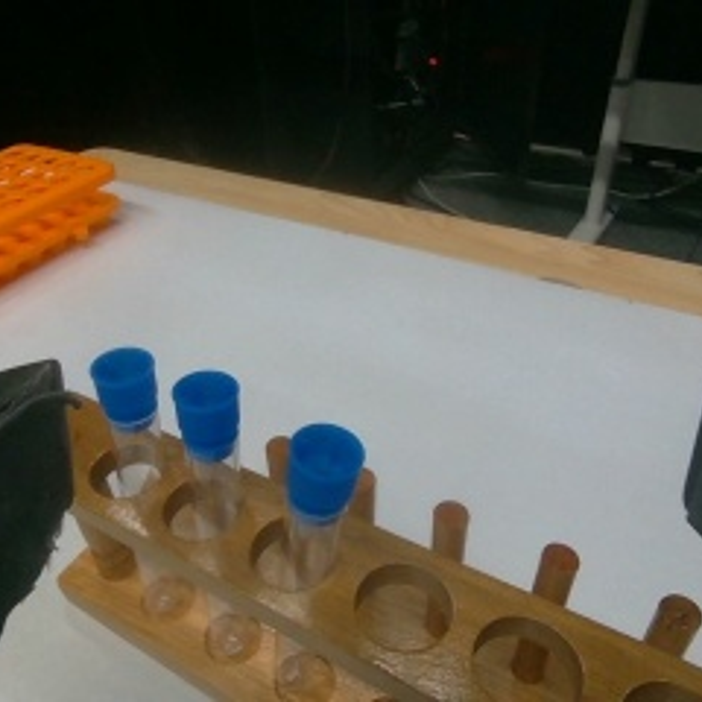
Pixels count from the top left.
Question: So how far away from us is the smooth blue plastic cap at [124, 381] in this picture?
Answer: Around 16.2 cm.

